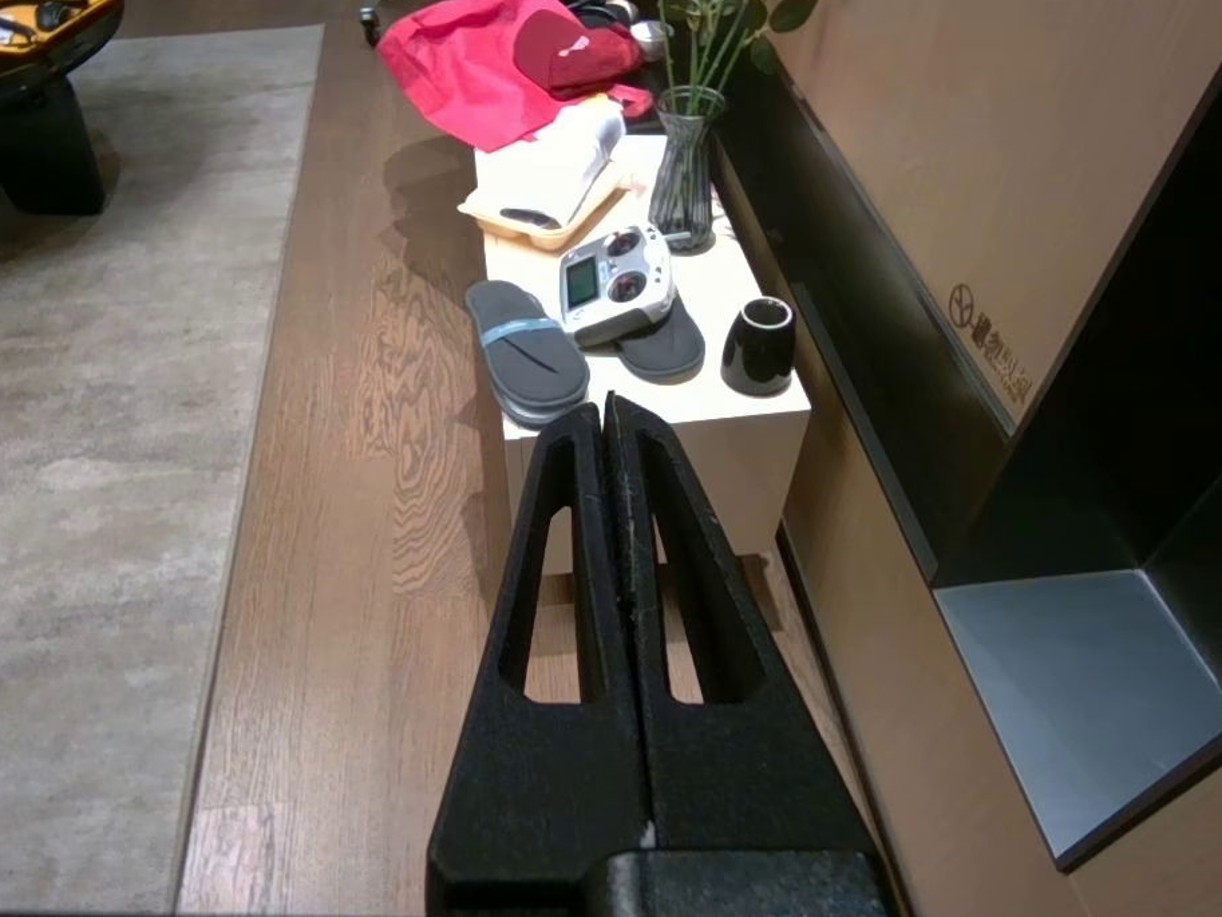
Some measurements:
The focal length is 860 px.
| the black cup span across | 0.3 ft |
| the black cup major axis length | 0.4 ft |
| distance the black cup at pixel <760, 336> to the cloth at pixel <445, 48> | 3.1 ft |
| depth at the black cup | 3.5 ft |
